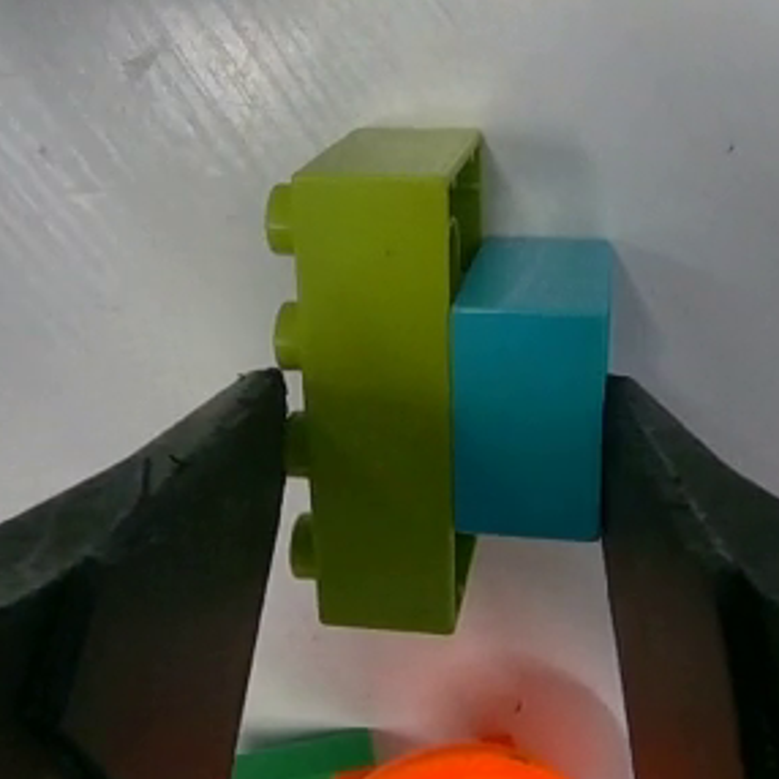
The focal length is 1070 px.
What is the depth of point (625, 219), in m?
0.156
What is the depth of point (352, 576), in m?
0.143
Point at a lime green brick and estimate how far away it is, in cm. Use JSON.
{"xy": [379, 221], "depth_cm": 12.9}
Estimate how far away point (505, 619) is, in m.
0.179
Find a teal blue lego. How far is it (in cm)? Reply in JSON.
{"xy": [529, 322], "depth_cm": 12.9}
